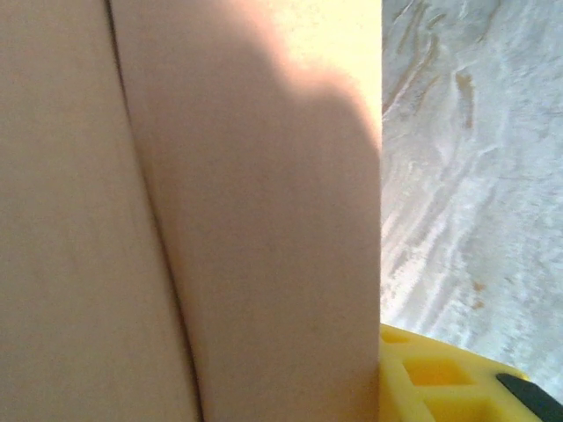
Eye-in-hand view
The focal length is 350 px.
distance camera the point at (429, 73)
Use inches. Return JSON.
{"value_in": 5.7}
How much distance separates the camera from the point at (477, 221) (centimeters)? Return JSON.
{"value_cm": 14.0}
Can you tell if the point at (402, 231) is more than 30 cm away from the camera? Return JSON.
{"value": false}
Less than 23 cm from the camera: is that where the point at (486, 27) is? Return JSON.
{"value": true}
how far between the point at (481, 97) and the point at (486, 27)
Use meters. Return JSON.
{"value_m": 0.027}
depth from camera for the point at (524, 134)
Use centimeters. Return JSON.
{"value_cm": 13.0}
